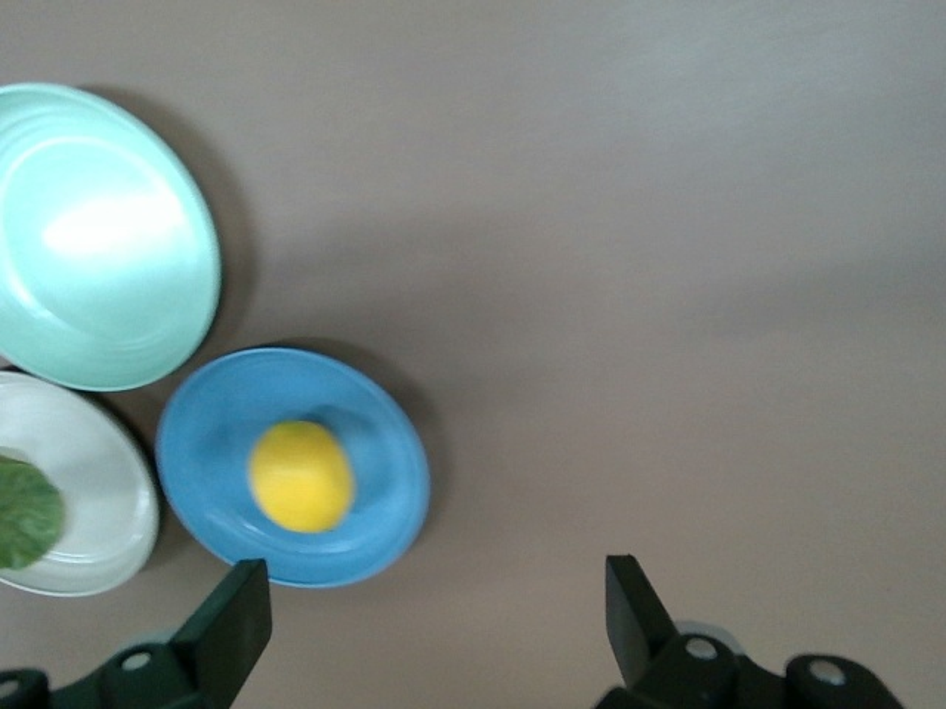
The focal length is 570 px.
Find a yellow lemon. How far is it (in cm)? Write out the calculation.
Location: (300, 474)
Edges: (301, 421), (301, 532)
Size in the image = 532 - 421 = 111 px
Actual size ≈ 7.4 cm
Depth = focal length × actual size / size in the image = 570 × 7.4 / 111 = 38.0 cm
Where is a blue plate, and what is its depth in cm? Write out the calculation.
Location: (201, 443)
Edges: (164, 412), (423, 520)
Size in the image = √((423 - 164)² + (520 - 412)²) = 281 px
Actual size ≈ 20.3 cm
Depth = focal length × actual size / size in the image = 570 × 20.3 / 281 = 41.2 cm
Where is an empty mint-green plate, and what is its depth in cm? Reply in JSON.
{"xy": [98, 237], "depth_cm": 38.4}
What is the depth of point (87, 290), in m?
0.397
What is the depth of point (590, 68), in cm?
33.1
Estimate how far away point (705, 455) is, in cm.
40.5
